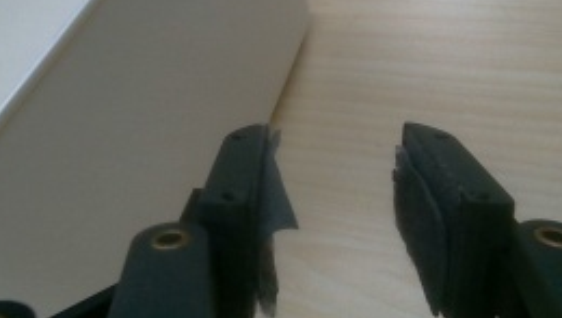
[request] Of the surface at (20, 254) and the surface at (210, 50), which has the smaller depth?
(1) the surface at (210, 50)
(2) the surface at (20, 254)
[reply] (2) the surface at (20, 254)
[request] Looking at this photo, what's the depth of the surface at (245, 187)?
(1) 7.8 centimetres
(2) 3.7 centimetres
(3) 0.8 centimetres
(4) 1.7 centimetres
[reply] (1) 7.8 centimetres
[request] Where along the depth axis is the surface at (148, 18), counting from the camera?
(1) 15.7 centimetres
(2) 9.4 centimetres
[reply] (1) 15.7 centimetres
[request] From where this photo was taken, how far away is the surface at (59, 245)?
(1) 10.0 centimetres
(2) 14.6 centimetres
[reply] (2) 14.6 centimetres
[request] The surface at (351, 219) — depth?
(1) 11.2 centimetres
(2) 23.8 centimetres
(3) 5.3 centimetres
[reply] (2) 23.8 centimetres
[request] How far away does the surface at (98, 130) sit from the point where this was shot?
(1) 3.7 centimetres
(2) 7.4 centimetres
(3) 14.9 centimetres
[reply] (3) 14.9 centimetres
